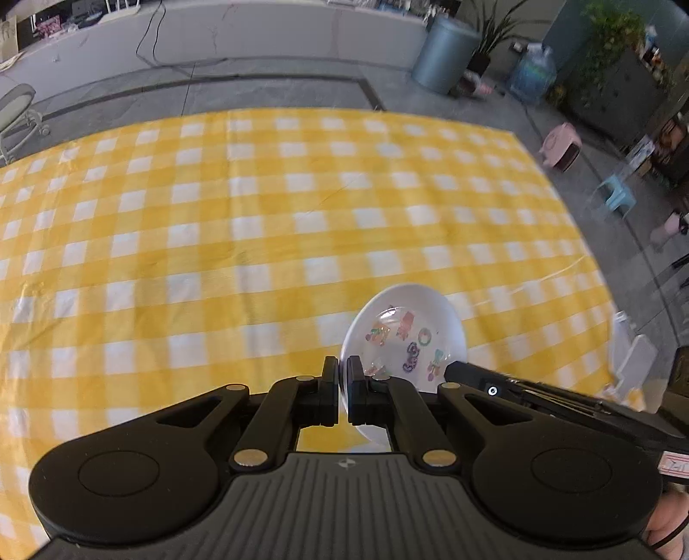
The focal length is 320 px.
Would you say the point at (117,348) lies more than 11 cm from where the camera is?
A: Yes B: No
A: Yes
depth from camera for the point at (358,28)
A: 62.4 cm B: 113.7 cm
B: 113.7 cm
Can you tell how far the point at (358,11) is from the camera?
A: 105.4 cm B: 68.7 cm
A: 105.4 cm
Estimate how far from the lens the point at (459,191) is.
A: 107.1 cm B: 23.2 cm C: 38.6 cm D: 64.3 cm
C: 38.6 cm
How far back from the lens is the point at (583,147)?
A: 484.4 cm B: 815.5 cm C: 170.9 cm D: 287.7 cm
C: 170.9 cm
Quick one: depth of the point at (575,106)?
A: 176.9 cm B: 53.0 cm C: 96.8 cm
A: 176.9 cm
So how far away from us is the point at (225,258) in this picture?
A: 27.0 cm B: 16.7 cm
A: 27.0 cm
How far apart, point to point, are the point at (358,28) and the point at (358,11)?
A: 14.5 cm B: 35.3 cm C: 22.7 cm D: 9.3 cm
D: 9.3 cm
